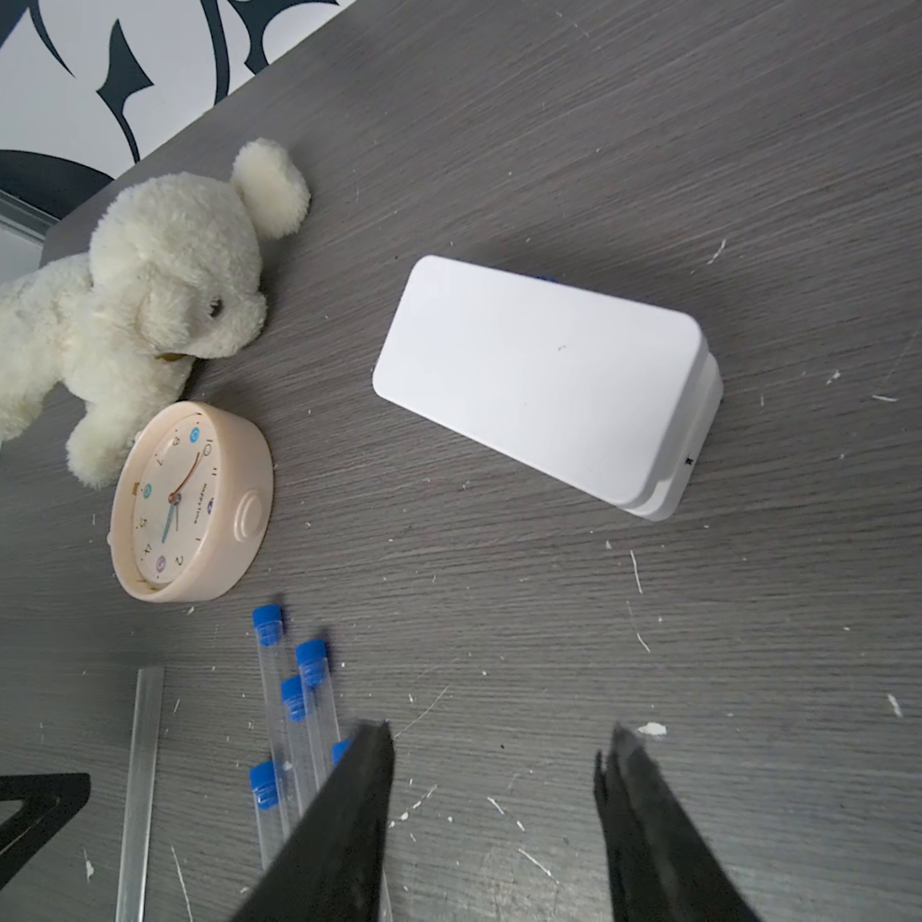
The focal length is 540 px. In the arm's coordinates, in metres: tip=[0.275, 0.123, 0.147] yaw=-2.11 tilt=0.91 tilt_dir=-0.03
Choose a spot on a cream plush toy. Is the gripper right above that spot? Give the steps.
Cream plush toy: pixel (109, 319)
Going straight down, the gripper lands at: (705, 684)
Offset right in the image ≈ -0.288 m
Offset up in the image ≈ 0.176 m
Image right, in the arm's axes = (cos(yaw), sin(yaw)) = (cos(-2.11), sin(-2.11)) = (-0.513, -0.858)
Image up, in the arm's axes = (-sin(yaw), cos(yaw)) = (0.858, -0.513)
Move = offset right × image right + offset up × image up = -0.288 × (-0.513, -0.858) + 0.176 × (0.858, -0.513) = (0.299, 0.157) m
New position = tip + move = (0.275, 0.123) + (0.299, 0.157) = (0.574, 0.280) m
Distance to move = √(0.299² + 0.157²) = 0.338 m
Lined up (within 0.02 m)? 0.338 ≥ 0.02, so no
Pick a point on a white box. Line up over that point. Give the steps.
White box: pixel (578, 379)
Going straight down, the gripper lands at: (705, 684)
Offset right in the image ≈ -0.021 m
Offset up in the image ≈ 0.101 m
Image right, in the arm's axes = (cos(yaw), sin(yaw)) = (cos(-2.11), sin(-2.11)) = (-0.513, -0.858)
Image up, in the arm's axes = (-sin(yaw), cos(yaw)) = (0.858, -0.513)
Move = offset right × image right + offset up × image up = -0.021 × (-0.513, -0.858) + 0.101 × (0.858, -0.513) = (0.097, -0.034) m
New position = tip + move = (0.275, 0.123) + (0.097, -0.034) = (0.372, 0.089) m
Distance to move = √(0.097² + (-0.034)²) = 0.103 m
Lined up before the move (within 0.02 m)? 0.103 ≥ 0.02, so no
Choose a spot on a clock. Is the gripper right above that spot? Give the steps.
Clock: pixel (195, 486)
Going straight down, the gripper lands at: (705, 684)
Offset right in the image ≈ -0.299 m
Offset up in the image ≈ 0.098 m
Image right, in the arm's axes = (cos(yaw), sin(yaw)) = (cos(-2.11), sin(-2.11)) = (-0.513, -0.858)
Image up, in the arm's axes = (-sin(yaw), cos(yaw)) = (0.858, -0.513)
Move = offset right × image right + offset up × image up = -0.299 × (-0.513, -0.858) + 0.098 × (0.858, -0.513) = (0.237, 0.206) m
New position = tip + move = (0.275, 0.123) + (0.237, 0.206) = (0.512, 0.329) m
Distance to move = √(0.237² + 0.206²) = 0.314 m
Lined up (within 0.02 m)? 0.314 ≥ 0.02, so no
